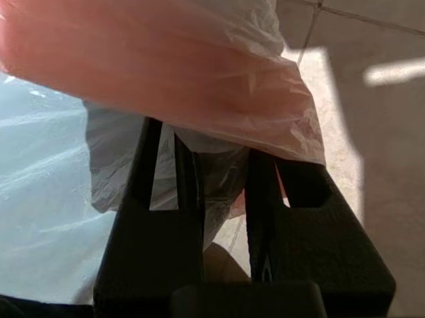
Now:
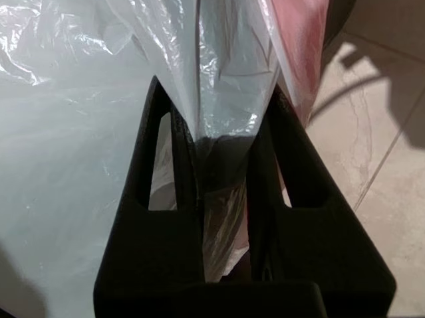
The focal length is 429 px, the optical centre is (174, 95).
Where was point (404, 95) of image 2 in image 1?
[292, 38]
